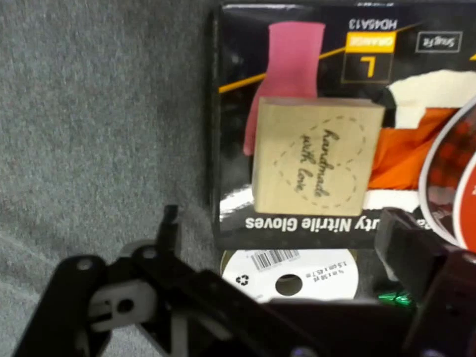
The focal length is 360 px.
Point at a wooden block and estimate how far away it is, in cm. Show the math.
Location: (316, 133)
Endpoints: (254, 154), (373, 158)
Apparent span = sqrt((373 - 254)^2 + (158 - 154)^2) = 119 px
Real span ≈ 5.3 cm
Distance = focal length * real span / apparent span = 360 * 5.3 / 119 = 16.0 cm
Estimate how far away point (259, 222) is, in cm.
20.6
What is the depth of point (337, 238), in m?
0.211
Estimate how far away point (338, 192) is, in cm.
17.1
